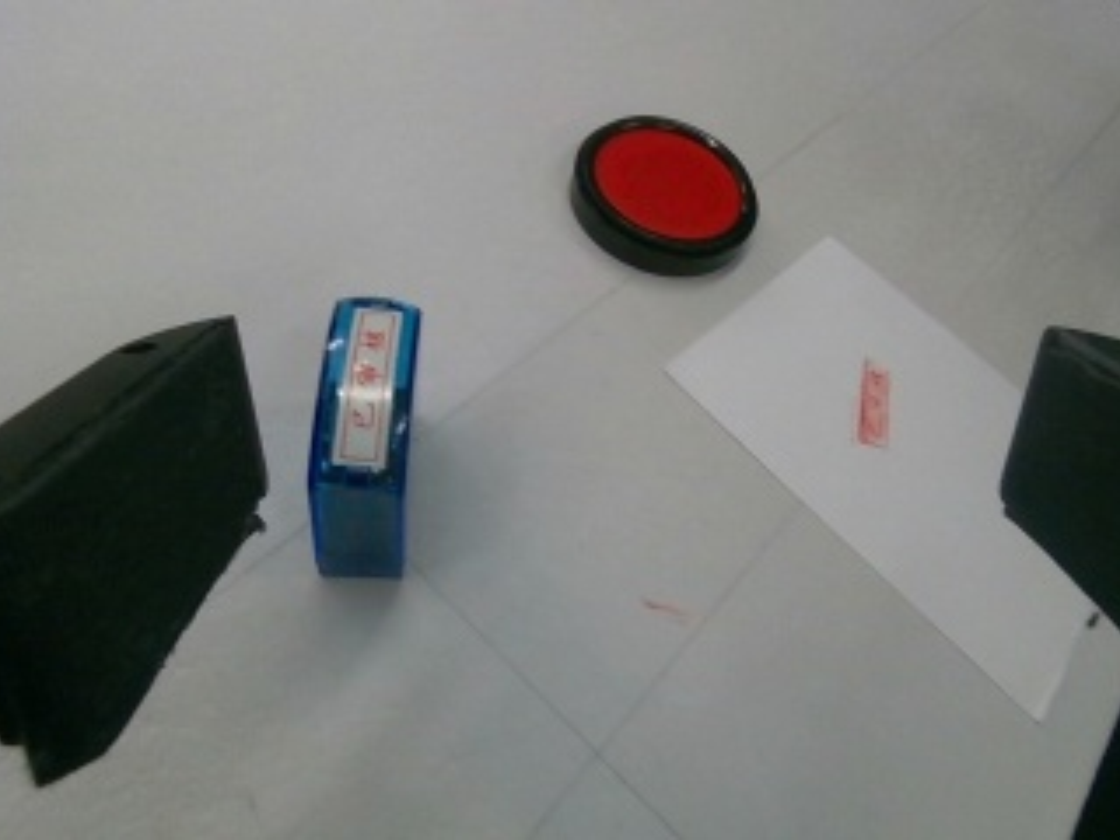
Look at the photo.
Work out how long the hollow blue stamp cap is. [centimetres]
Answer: 6.6 cm
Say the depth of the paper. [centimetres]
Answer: 26.1 cm
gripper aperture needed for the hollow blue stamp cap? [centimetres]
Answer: 1.9 cm
